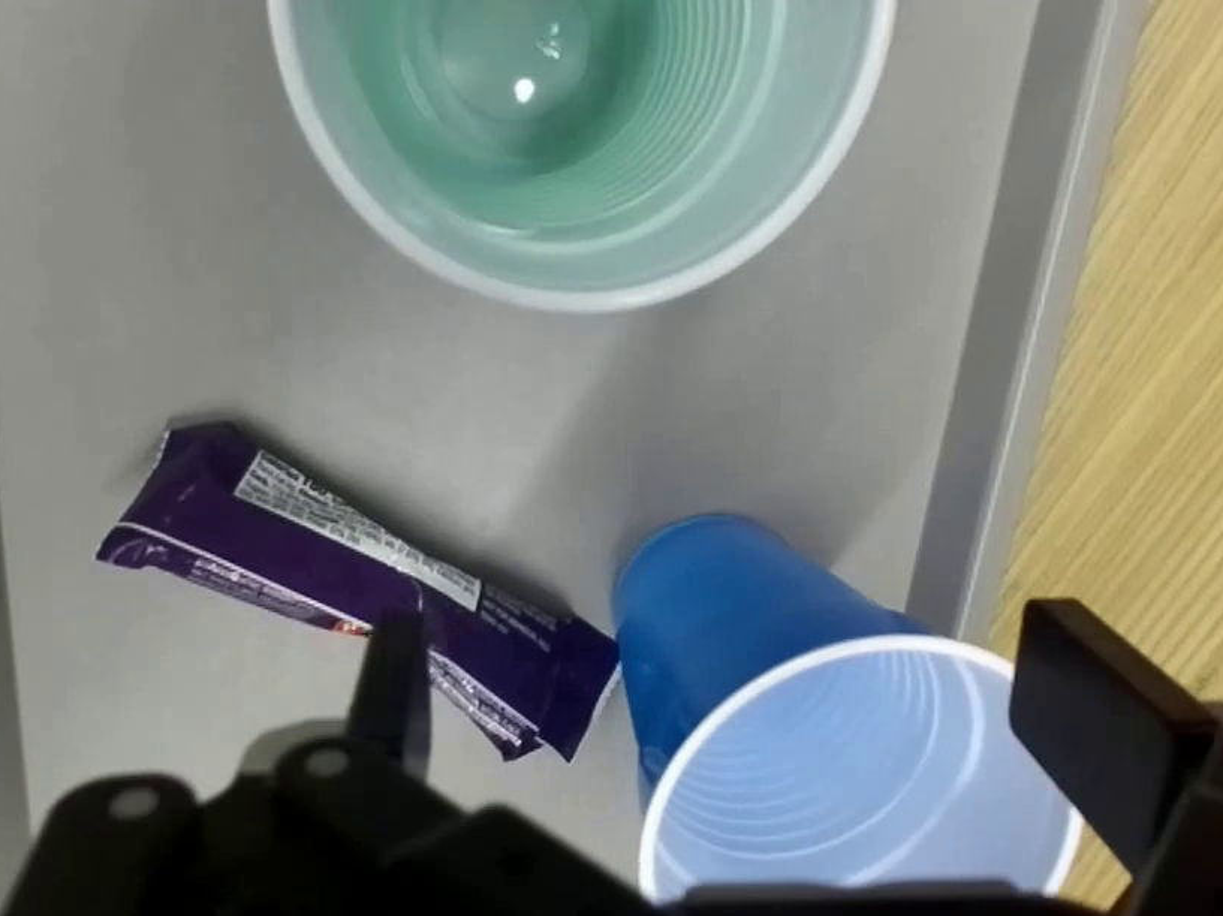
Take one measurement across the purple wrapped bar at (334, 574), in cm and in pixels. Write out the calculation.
Actual span ≈ 14.1 cm
Edge pixels: (145, 482), (598, 704)
Apparent span = sqrt((598 - 145)^2 + (704 - 482)^2) = 504 px
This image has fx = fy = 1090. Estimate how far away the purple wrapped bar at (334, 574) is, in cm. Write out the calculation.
Distance = focal length * actual span / apparent span = 1090 * 14.1 / 504 = 30.5 cm
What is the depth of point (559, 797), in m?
0.351
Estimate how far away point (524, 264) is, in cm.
18.5
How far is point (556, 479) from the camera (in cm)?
31.2
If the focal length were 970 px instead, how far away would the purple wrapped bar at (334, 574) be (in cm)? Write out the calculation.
Distance = focal length * actual span / apparent span = 970 * 14.1 / 504 = 27.1 cm
